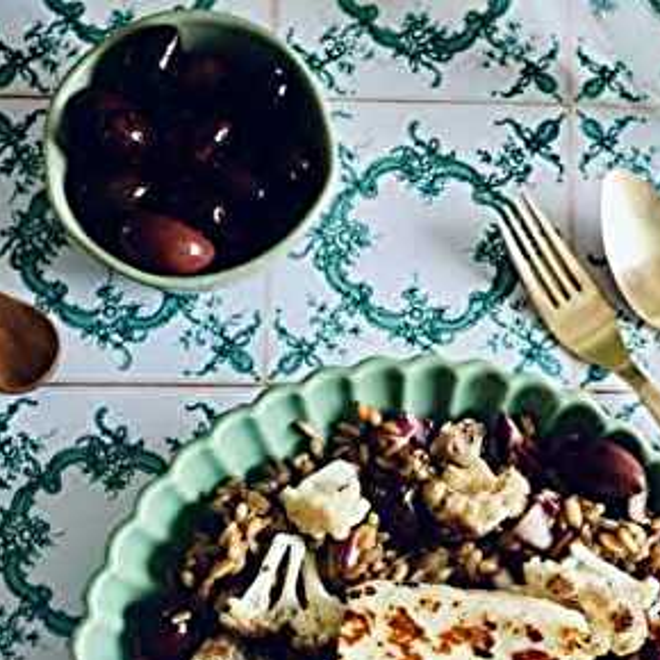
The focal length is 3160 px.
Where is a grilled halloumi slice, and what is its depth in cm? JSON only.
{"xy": [460, 631], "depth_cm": 95.5}
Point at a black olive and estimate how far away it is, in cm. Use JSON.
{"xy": [144, 62], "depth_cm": 101.6}
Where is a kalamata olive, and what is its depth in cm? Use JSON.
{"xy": [165, 244], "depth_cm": 100.1}
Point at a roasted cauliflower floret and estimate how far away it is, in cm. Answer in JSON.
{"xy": [597, 597], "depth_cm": 96.3}
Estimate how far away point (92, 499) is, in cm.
104.3
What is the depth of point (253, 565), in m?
0.977
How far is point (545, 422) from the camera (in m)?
0.996
